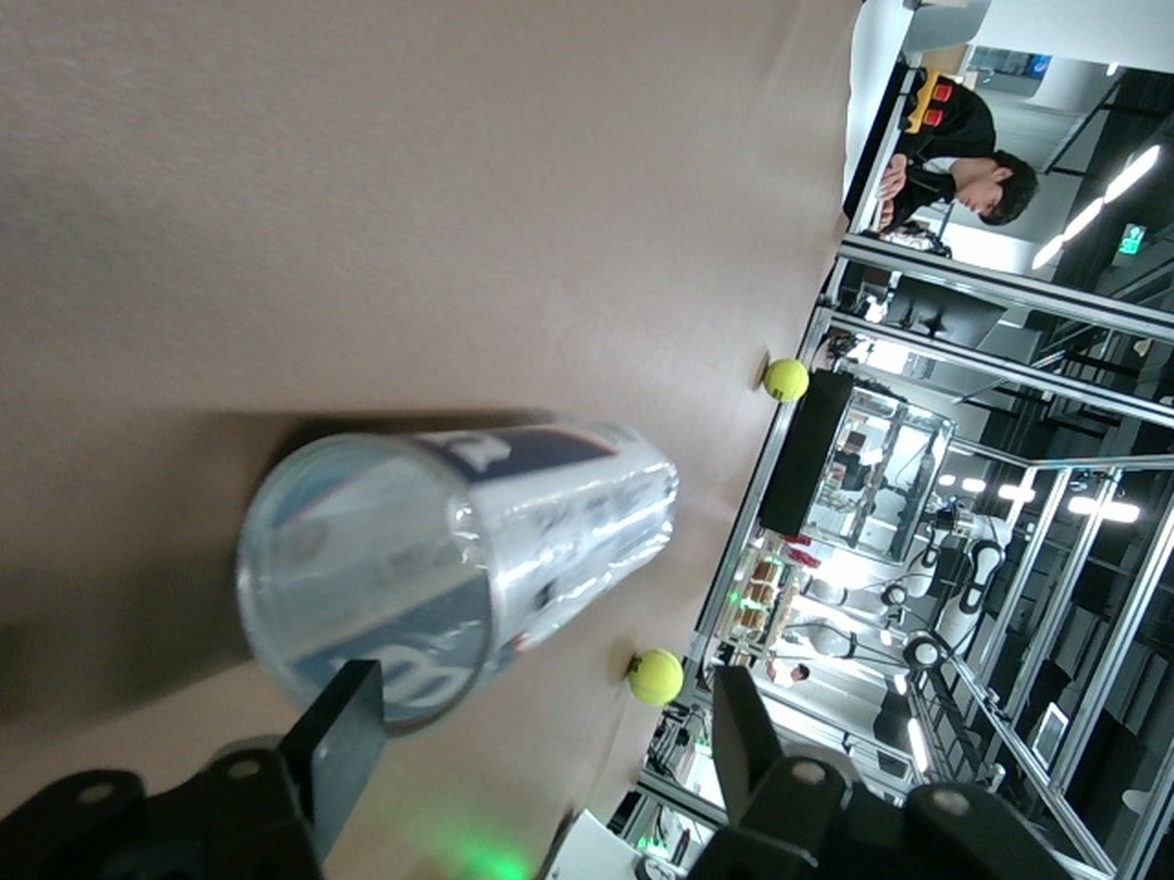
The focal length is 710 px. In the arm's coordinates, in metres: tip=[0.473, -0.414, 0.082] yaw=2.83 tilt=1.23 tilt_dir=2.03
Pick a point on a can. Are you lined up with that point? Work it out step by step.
Can: pixel (461, 560)
Going straight down, the gripper lands at: (317, 600)
Error right in the image ~ 0.025 m
Error up in the image ~ 0.006 m
Image right, in the arm's axes = (cos(yaw), sin(yaw)) = (cos(2.83), sin(2.83)) = (-0.952, 0.307)
Image up, in the arm's axes = (-sin(yaw), cos(yaw)) = (-0.307, -0.952)
Move = error right * image right + error up * image up = 0.025 * (-0.952, 0.307) + 0.006 * (-0.307, -0.952) = (-0.026, 0.002) m
Goal = tip + move = (0.473, -0.414) + (-0.026, 0.002) = (0.447, -0.412) m
Length of the move = sqrt((-0.026)**2 + 0.002**2) = 0.026 m
Lined up (within 0.02 m)? 0.026 >= 0.02, so no
